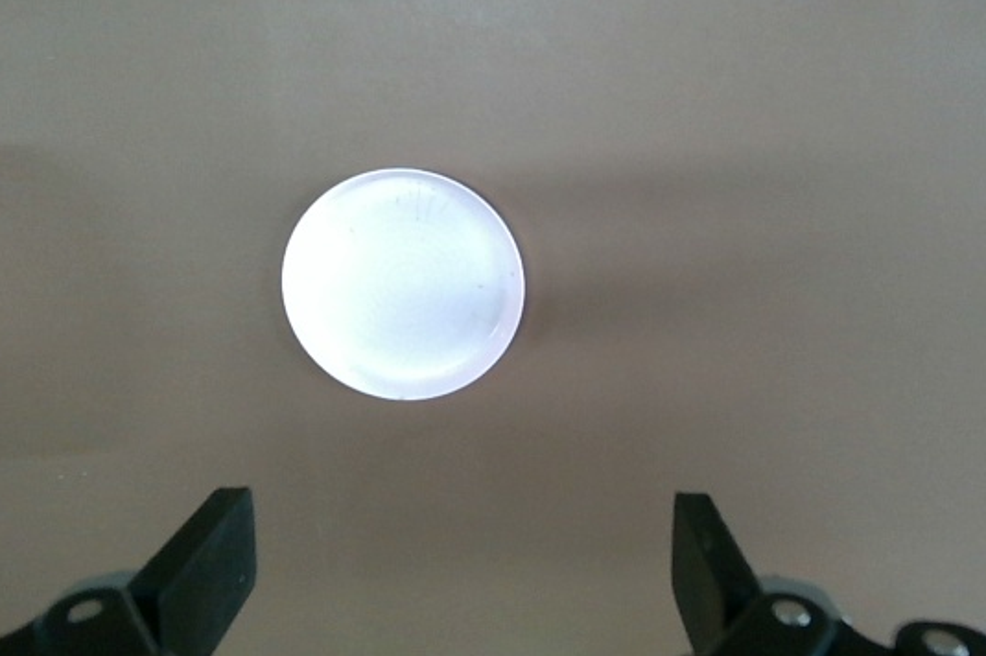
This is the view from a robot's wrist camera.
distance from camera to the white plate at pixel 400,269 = 55.9 cm
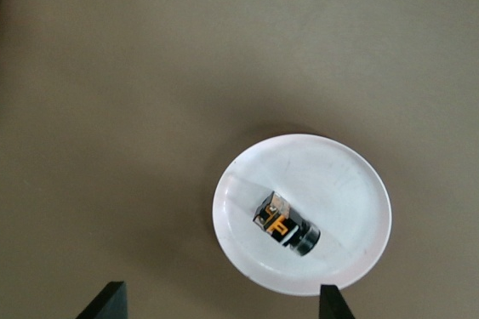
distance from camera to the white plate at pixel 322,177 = 34.4 cm
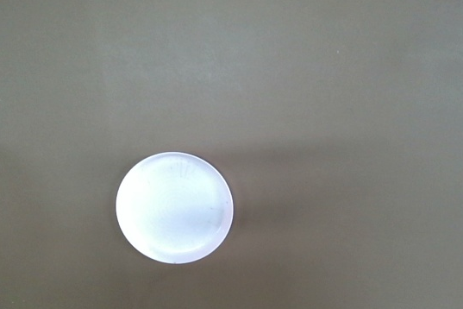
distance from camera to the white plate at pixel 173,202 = 54.1 cm
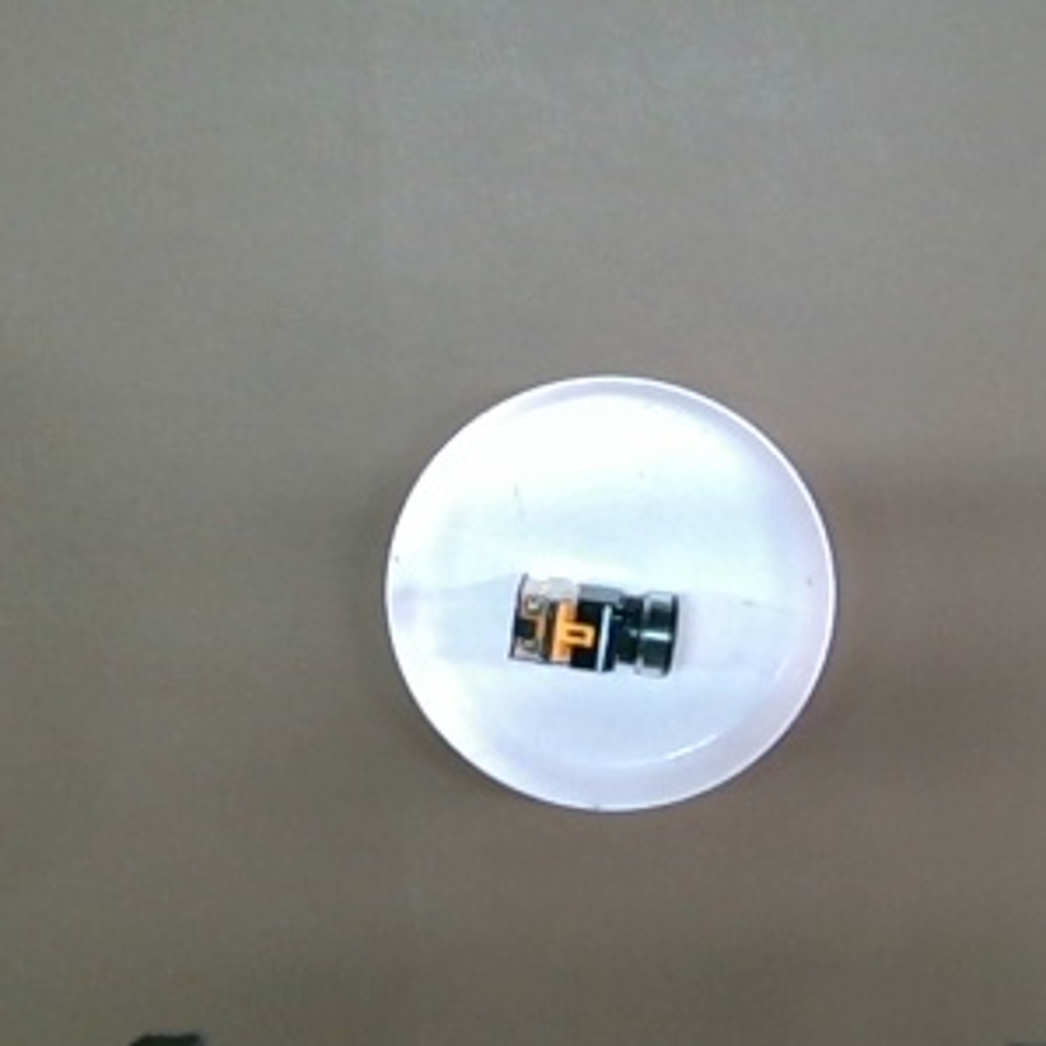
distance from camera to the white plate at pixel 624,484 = 56.7 cm
